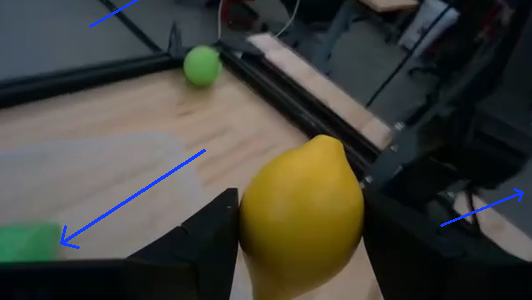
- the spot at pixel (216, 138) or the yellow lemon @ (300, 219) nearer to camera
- the yellow lemon @ (300, 219)
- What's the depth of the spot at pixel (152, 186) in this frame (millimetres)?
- around 293 millimetres
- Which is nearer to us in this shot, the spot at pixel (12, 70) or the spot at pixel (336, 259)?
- the spot at pixel (336, 259)
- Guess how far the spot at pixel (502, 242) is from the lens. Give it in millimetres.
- around 423 millimetres
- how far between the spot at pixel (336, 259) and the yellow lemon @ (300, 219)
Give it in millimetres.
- around 18 millimetres
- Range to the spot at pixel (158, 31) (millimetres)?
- around 2061 millimetres
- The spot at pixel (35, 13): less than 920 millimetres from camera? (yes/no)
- no
